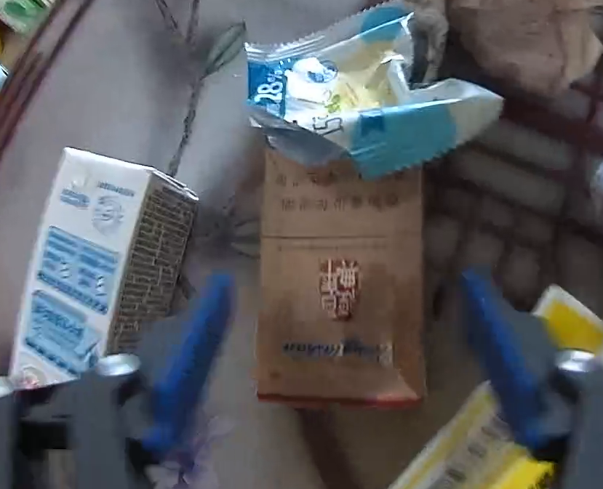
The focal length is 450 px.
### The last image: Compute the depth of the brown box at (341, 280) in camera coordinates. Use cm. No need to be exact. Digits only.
14

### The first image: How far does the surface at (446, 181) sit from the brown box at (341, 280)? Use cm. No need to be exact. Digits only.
6

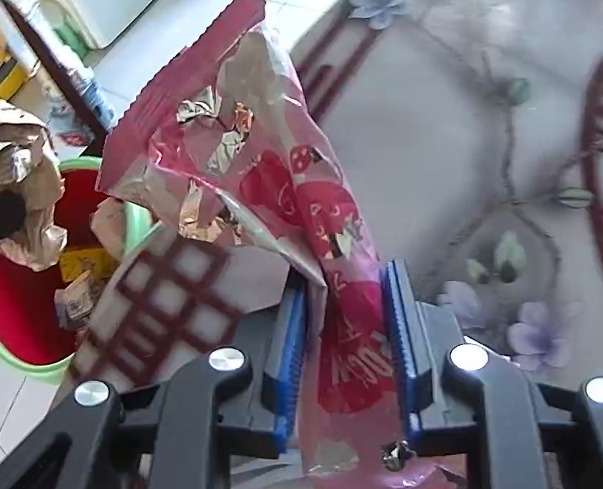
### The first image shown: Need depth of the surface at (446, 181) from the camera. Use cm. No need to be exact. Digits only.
16

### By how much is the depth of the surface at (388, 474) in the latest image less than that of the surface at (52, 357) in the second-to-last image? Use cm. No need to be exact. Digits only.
4

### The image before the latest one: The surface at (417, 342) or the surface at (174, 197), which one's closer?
surface at (417, 342)

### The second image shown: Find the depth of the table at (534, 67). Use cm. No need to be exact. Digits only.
30

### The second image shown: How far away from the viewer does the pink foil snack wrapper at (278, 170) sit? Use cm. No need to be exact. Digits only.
11

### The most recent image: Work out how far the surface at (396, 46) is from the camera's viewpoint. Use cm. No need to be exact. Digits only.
33

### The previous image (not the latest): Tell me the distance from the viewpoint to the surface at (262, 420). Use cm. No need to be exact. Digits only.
16

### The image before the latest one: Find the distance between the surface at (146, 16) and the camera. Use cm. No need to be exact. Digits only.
22

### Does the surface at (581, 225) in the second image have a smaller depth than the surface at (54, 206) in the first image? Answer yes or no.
no

